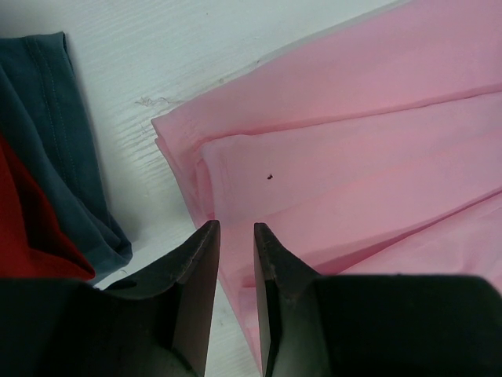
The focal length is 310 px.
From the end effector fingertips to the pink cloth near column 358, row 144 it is 115 millimetres.
